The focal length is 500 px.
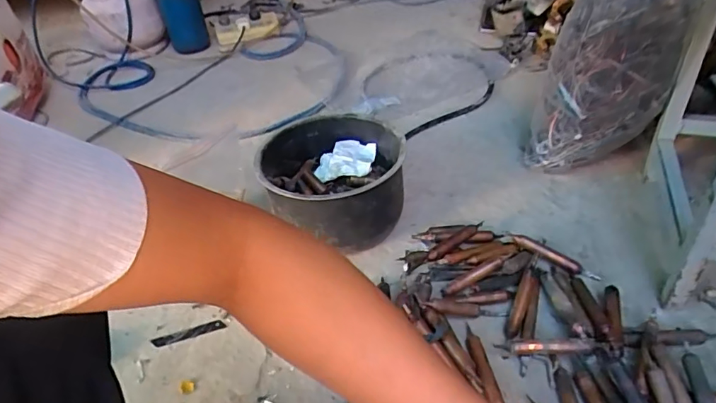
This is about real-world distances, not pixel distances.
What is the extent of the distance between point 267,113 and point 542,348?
2.905 ft

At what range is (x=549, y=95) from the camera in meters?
0.85

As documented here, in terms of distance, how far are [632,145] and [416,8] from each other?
76.5 centimetres

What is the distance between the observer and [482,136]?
998mm

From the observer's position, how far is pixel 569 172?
89.4cm

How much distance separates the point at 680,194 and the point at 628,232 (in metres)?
0.09

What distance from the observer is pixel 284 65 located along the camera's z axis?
124.6 centimetres

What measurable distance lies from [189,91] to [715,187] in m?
1.15

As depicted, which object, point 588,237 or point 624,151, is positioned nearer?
point 588,237

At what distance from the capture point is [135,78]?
128.4cm

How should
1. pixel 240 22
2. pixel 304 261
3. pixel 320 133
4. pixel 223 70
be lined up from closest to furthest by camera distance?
pixel 304 261 → pixel 320 133 → pixel 223 70 → pixel 240 22

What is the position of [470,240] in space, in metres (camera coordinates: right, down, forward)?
(0.173, 0.060, 0.770)

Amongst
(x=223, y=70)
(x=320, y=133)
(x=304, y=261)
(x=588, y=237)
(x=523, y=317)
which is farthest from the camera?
(x=223, y=70)

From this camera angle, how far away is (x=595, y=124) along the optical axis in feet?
2.57

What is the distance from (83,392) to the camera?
23.6 centimetres

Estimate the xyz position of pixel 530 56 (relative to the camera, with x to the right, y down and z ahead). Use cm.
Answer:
(42.4, -35.5, 122.3)

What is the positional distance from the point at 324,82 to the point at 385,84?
0.505 ft

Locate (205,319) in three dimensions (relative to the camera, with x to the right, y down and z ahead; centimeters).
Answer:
(-21.7, 16.8, 71.2)

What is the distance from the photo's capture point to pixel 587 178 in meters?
0.88

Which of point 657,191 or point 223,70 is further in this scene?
point 223,70

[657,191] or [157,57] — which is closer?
[657,191]

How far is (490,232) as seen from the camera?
2.573 feet

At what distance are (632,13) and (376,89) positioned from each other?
1.923ft
